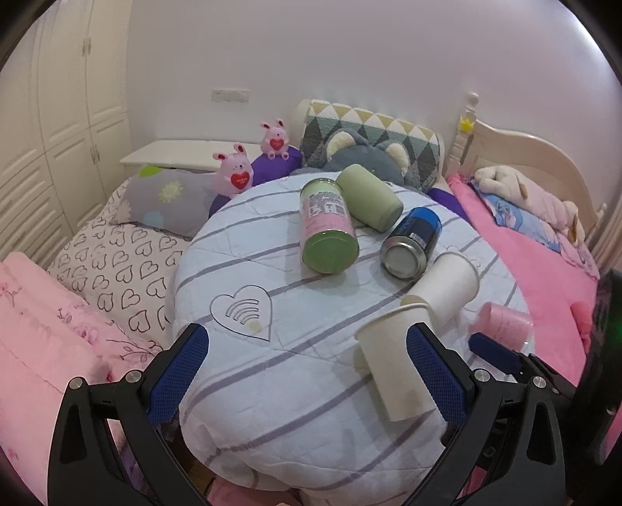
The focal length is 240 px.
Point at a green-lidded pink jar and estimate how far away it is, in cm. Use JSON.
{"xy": [329, 245], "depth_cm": 25.8}
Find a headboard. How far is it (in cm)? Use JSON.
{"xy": [484, 146], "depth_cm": 93.0}
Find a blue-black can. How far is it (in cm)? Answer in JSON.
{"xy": [407, 250], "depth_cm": 27.2}
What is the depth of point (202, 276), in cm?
25.6
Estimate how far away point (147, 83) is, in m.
1.048
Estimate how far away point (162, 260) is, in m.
0.809
